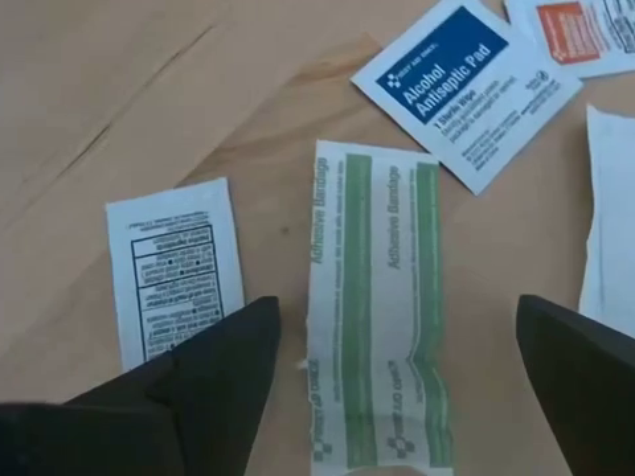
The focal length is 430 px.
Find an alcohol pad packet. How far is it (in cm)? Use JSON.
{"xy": [466, 86], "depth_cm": 12.6}
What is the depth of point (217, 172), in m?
0.118
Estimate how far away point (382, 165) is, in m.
0.120
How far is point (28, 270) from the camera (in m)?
0.110
